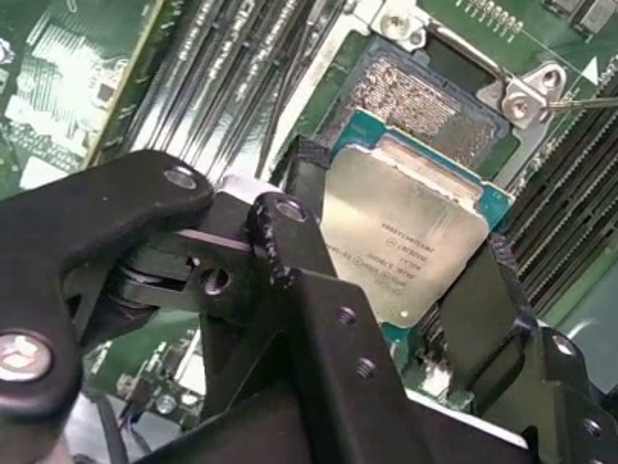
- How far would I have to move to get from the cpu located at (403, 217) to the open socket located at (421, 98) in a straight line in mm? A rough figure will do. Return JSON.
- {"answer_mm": 59}
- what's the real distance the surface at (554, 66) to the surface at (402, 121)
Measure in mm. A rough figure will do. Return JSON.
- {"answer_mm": 50}
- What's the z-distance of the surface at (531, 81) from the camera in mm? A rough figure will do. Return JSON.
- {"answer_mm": 186}
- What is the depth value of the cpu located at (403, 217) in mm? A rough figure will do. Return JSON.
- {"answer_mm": 145}
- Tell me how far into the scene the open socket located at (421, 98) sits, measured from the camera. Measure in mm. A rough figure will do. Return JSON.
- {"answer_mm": 188}
